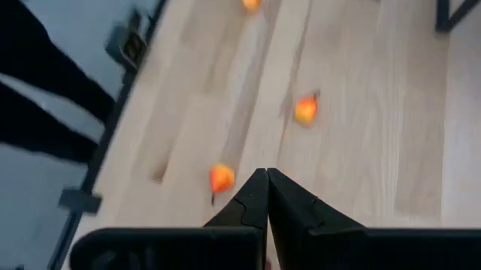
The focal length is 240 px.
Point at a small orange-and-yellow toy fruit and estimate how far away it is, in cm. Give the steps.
Position in the image: (222, 179)
Edges: (222, 164), (222, 191)
Size in pixels = 191 − 164 = 27 px
Physical size ≈ 3.2 cm
Distance from the camera = focal length × physical size / size in pixels = 240 × 3.2 / 27 = 28.4 cm
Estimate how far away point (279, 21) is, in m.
0.363
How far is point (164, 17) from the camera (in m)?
0.391
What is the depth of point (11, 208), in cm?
114.7
